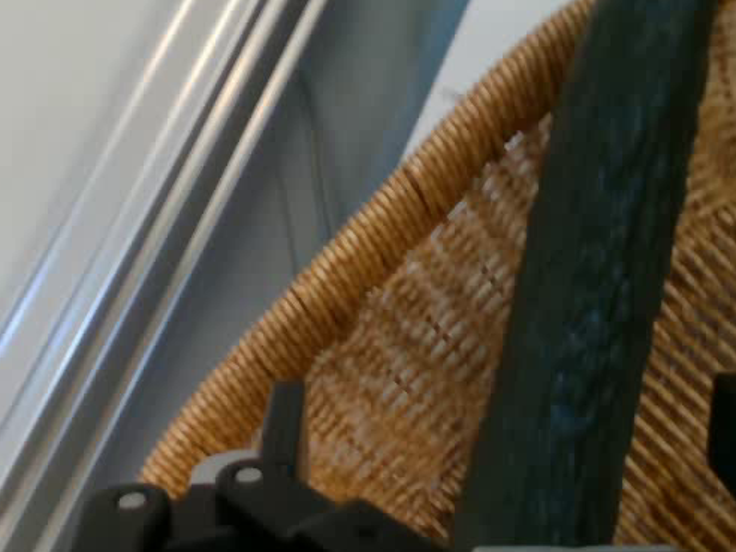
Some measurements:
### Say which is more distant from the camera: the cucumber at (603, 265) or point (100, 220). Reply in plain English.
Between the cucumber at (603, 265) and point (100, 220), the more distant from the lens is point (100, 220).

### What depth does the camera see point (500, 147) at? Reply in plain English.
Judging by eye, point (500, 147) is 26.6 centimetres from the camera.

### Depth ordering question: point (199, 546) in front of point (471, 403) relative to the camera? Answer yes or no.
Yes.

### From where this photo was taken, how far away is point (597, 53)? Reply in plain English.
Relative to the camera, point (597, 53) sits at a depth of 23.6 centimetres.

